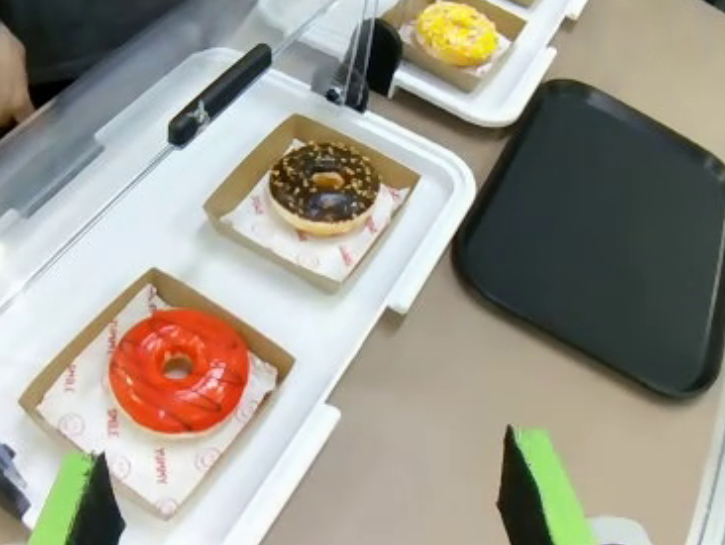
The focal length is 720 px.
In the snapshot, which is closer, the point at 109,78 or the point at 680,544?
the point at 109,78

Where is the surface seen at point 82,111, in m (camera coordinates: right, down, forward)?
(-0.159, -0.092, 0.381)

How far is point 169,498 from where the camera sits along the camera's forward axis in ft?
1.45

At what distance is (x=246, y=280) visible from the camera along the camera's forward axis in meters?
0.55

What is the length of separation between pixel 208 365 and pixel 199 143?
0.25 metres

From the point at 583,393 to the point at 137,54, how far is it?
416 millimetres

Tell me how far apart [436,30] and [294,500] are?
511mm

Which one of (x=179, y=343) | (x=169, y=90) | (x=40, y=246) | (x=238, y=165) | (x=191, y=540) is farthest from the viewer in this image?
(x=238, y=165)

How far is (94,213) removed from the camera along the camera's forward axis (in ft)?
1.11

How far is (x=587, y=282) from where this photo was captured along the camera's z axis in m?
0.62

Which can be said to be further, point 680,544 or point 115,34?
point 115,34

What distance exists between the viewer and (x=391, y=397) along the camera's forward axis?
521mm

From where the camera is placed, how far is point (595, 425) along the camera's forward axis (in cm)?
53.9

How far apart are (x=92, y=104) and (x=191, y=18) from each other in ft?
0.34

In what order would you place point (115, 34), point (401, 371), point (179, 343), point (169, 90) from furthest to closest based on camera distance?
point (115, 34) > point (401, 371) > point (179, 343) > point (169, 90)

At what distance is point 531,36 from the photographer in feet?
2.69

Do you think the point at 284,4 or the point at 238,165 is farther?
the point at 238,165

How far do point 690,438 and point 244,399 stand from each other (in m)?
0.36

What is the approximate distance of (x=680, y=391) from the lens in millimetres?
568

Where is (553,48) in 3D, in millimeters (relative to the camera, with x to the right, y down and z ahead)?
(228, -256, 792)

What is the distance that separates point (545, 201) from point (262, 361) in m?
0.33

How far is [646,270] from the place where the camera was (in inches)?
25.35

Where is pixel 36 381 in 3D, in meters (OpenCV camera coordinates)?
(-0.214, 0.074, 0.438)
